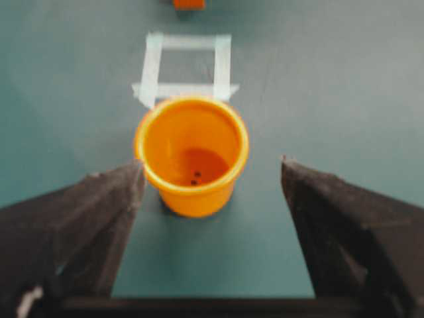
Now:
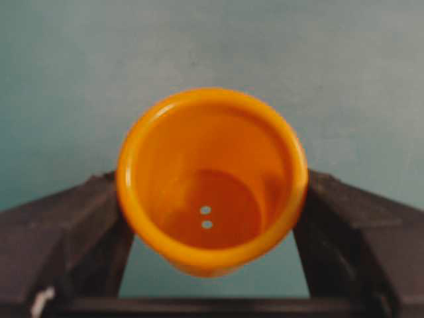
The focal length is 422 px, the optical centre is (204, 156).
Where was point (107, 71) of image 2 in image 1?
out of view
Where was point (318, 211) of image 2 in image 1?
on the gripper
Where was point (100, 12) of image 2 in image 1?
out of view
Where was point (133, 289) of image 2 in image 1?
out of view
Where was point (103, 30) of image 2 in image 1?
out of view
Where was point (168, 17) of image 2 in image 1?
out of view
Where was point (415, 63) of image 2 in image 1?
out of view
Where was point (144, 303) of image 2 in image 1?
on the gripper
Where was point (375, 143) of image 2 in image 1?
out of view
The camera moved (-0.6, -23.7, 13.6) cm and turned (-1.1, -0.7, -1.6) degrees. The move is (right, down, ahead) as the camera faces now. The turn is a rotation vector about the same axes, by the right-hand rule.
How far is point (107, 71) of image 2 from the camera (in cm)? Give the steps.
Same point in image 1: out of view, so can't triangulate
Depth ≈ 28.7 cm
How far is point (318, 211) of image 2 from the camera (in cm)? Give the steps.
Same point in image 1: it moves with the camera, so can't triangulate
Depth ≈ 10.7 cm
